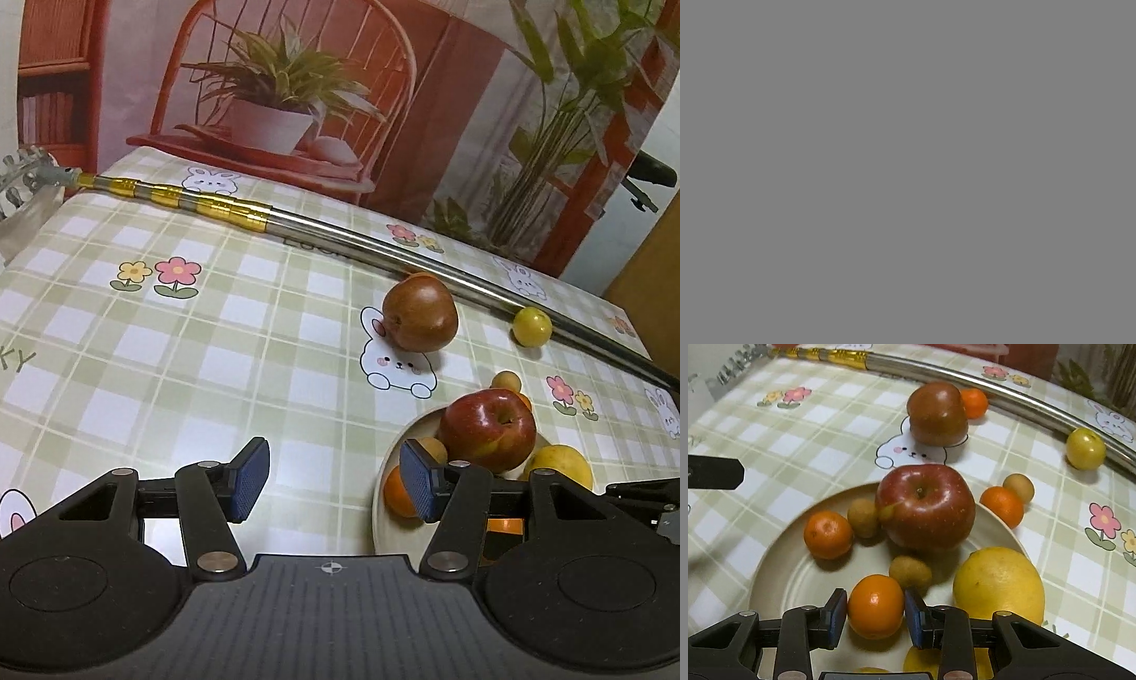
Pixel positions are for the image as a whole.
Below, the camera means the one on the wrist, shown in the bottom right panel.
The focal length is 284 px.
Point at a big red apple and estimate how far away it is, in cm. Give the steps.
Location: (925, 507)
Edges: (878, 511), (974, 504)
Apparent span = √((974 − 878)² + (511 − 504)²) = 96 px
Physical span ≈ 6.1 cm
Depth = focal length × physical span / apparent span = 284 × 6.1 / 96 = 18.0 cm
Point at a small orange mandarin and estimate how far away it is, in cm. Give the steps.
Location: (874, 607)
Edges: (875, 574), (875, 640)
Apparent span = 640 − 574 = 66 px
Physical span ≈ 3.6 cm
Depth = focal length × physical span / apparent span = 284 × 3.6 / 66 = 15.5 cm
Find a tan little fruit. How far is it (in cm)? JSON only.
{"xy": [1019, 488], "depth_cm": 21.4}
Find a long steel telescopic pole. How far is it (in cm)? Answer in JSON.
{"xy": [1020, 395], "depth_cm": 27.8}
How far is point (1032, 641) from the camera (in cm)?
7.3
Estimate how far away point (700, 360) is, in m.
1.004
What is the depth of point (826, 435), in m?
0.303
